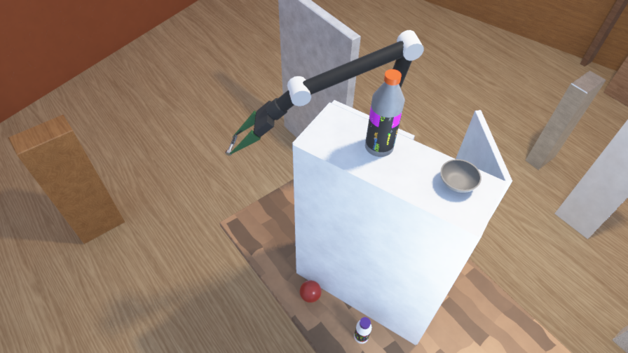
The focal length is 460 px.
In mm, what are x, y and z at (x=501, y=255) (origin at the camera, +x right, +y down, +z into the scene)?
(1055, 444, 2574)

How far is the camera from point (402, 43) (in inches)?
49.62

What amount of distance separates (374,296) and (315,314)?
0.221 metres

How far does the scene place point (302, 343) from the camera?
2.252 metres

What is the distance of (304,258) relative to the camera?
135.7 cm

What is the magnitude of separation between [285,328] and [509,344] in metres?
1.224

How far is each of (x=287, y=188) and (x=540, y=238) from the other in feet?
5.697

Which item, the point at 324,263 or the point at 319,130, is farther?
the point at 324,263

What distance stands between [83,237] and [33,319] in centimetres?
46.2

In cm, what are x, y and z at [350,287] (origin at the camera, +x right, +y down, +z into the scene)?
(10.4, 32.0, 131.9)

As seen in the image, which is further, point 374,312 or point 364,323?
point 374,312

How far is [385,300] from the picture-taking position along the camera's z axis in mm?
1250

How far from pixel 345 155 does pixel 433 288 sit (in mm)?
386

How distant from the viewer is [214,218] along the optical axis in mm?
2694

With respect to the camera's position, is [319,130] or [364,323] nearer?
[319,130]

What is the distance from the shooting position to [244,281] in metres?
2.451

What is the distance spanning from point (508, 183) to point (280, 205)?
0.867 meters

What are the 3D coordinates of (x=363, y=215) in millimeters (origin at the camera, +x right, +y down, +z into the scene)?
(110, 87, 1021)

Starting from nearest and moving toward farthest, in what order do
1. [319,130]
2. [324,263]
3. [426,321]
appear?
[319,130]
[426,321]
[324,263]

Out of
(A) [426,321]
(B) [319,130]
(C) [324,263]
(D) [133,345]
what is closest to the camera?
(B) [319,130]

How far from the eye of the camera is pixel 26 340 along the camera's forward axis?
223.8cm

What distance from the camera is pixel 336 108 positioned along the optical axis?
3.479 ft

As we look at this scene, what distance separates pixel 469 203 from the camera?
900 mm
